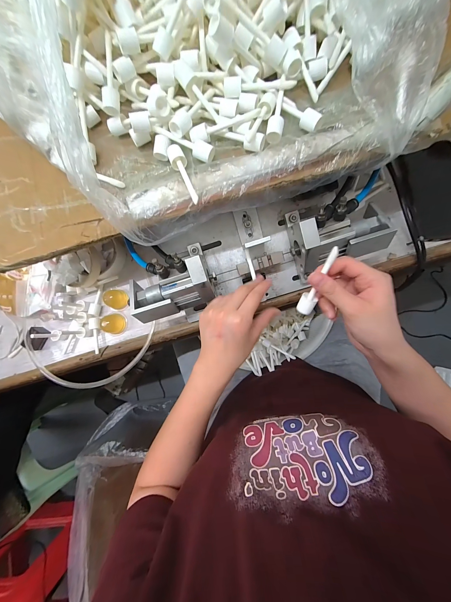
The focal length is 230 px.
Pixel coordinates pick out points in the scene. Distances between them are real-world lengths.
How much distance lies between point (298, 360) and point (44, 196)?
533 millimetres

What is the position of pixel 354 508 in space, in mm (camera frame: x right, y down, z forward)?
(101, 162, 177)

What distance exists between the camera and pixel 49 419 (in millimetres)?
1228

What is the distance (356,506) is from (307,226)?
280mm

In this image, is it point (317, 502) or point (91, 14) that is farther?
point (91, 14)

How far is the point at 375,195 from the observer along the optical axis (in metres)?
0.391

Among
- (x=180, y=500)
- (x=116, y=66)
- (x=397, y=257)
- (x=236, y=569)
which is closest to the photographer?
(x=236, y=569)

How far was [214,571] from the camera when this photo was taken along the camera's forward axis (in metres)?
0.162

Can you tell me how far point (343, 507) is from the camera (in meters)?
0.181

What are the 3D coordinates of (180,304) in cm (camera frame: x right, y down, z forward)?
(-6.8, 0.6, 34.1)

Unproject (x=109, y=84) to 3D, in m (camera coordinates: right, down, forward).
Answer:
(-0.134, -0.250, 0.264)

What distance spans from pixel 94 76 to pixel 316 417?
47.7cm

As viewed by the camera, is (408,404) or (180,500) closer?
(180,500)

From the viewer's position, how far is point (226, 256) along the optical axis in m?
0.368

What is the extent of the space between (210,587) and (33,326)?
0.470 m

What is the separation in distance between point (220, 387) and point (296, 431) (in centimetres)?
9.6

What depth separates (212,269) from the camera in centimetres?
37.3

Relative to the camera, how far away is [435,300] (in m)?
1.116

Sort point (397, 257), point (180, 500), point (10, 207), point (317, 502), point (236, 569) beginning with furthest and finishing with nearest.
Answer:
point (397, 257)
point (10, 207)
point (180, 500)
point (317, 502)
point (236, 569)

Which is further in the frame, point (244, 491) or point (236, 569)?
point (244, 491)

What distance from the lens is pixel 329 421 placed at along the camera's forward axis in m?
0.246

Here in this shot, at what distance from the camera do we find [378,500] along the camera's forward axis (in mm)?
176

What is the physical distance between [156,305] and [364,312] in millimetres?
257
